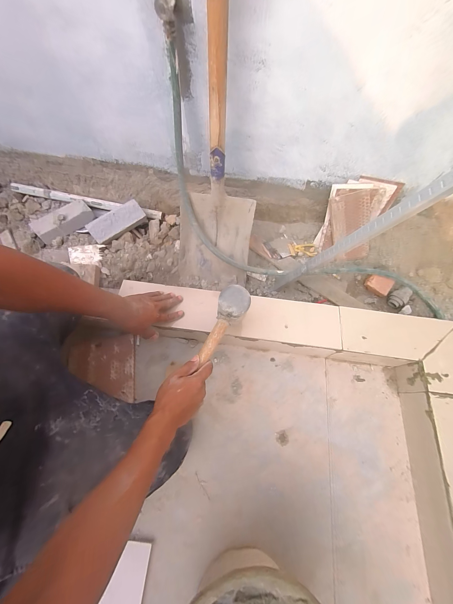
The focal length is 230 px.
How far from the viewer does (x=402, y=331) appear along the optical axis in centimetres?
59.2

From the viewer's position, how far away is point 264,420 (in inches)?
23.15

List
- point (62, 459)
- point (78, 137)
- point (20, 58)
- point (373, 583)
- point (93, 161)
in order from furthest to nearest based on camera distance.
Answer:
point (93, 161)
point (78, 137)
point (20, 58)
point (373, 583)
point (62, 459)

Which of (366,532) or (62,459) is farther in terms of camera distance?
(366,532)

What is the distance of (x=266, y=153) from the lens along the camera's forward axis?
0.660 metres

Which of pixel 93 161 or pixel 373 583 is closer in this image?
pixel 373 583

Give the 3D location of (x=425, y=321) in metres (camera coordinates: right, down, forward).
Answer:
(0.521, 0.051, 0.601)

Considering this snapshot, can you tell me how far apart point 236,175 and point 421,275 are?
72.8 centimetres

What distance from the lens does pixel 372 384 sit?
24.62 inches

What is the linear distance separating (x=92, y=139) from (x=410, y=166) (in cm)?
92.6

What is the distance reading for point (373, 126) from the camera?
1.851 feet

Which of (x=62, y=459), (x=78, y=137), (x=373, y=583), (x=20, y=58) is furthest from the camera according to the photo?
(x=78, y=137)

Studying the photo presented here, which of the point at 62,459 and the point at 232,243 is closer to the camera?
the point at 62,459

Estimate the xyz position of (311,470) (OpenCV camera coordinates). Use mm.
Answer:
(200, 398, 543)

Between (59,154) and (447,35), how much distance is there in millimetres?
1016

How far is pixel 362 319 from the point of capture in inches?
23.75

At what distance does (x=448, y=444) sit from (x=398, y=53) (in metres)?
0.814

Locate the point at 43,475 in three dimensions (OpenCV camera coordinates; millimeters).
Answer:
(-264, 250, 331)

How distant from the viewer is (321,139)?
0.611 m

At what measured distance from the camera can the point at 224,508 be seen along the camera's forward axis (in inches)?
20.40

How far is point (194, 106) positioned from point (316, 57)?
0.291 metres

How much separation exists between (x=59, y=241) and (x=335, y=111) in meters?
0.946

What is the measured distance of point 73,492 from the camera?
12.91 inches
